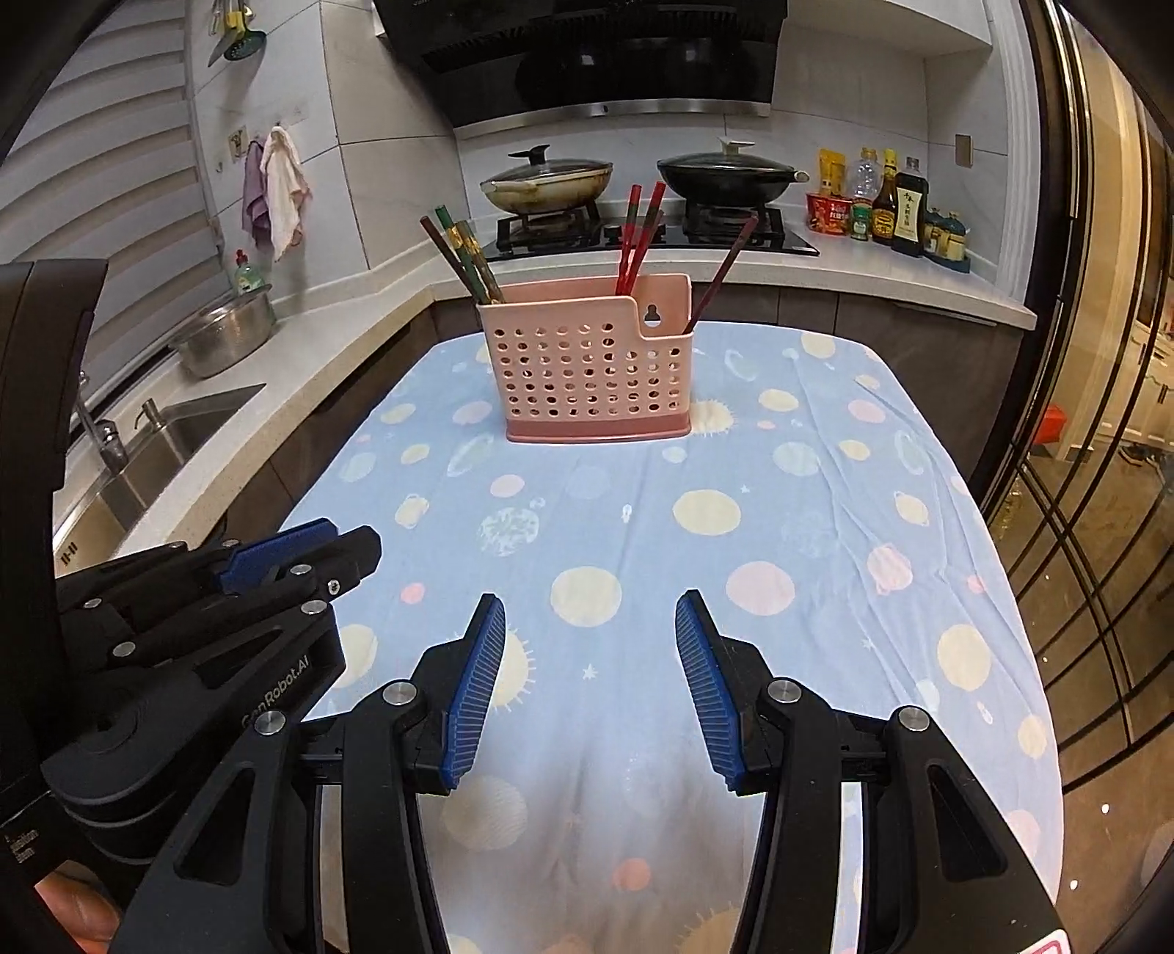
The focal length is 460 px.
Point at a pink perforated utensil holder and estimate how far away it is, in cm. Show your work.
Position in the image: (585, 369)
Edges: (492, 364), (690, 355)
Span in pixels = √((690 - 492)² + (364 - 355)²) = 198 px
True span ≈ 18.0 cm
Distance from the camera = focal length × true span / span in pixels = 460 × 18.0 / 198 = 41.8 cm
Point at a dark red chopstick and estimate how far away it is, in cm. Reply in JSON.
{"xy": [752, 223], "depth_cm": 31.0}
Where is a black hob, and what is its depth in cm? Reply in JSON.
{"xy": [580, 230], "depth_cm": 93.8}
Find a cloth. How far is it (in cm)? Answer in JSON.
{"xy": [829, 534], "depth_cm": 32.6}
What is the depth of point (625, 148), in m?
1.024
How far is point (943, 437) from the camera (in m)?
0.851
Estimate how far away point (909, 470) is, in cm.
36.8
